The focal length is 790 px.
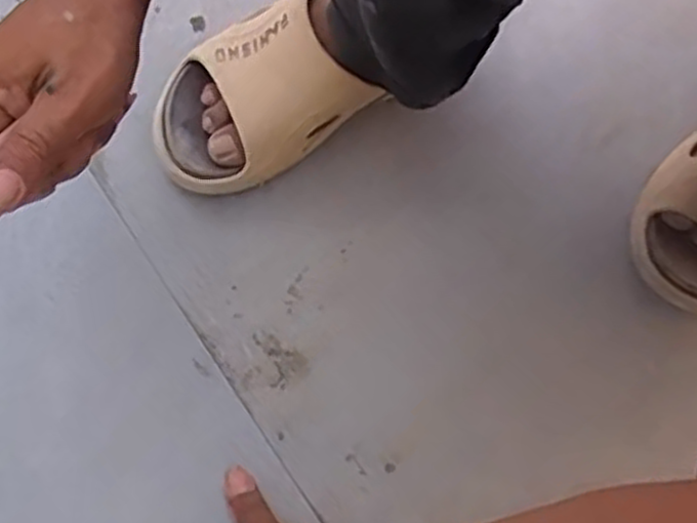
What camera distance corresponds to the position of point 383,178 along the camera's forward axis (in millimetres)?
610

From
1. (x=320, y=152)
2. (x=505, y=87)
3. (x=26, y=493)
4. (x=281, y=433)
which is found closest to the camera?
(x=26, y=493)

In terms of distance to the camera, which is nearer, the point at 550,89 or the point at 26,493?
the point at 26,493

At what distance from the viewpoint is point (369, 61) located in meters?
0.546

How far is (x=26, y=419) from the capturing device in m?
0.498

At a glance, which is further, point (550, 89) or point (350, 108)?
point (550, 89)

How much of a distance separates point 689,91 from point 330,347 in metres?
0.352

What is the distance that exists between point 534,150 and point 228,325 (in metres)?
0.275

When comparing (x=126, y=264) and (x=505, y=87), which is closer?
(x=126, y=264)

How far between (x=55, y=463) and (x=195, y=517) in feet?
0.325

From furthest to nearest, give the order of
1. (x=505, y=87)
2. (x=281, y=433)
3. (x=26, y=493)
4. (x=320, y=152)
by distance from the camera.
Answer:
(x=505, y=87) > (x=320, y=152) > (x=281, y=433) > (x=26, y=493)

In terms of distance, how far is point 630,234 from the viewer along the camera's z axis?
631 mm

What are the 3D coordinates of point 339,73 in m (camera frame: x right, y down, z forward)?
(-0.009, -0.127, 0.544)

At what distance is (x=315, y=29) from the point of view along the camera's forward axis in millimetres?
546

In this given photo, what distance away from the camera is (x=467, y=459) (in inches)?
22.53

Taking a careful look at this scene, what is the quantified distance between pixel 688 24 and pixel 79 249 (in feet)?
1.686

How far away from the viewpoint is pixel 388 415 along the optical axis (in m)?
0.568

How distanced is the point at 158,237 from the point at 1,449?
0.181 m

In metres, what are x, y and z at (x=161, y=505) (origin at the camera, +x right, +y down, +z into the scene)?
(-0.125, 0.161, 0.513)

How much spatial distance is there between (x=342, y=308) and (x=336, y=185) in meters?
0.092

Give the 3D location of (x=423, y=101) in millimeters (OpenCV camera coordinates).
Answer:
(45, -106, 545)

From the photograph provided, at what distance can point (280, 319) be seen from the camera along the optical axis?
56.3 centimetres

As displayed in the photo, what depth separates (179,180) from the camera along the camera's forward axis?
55.2 cm
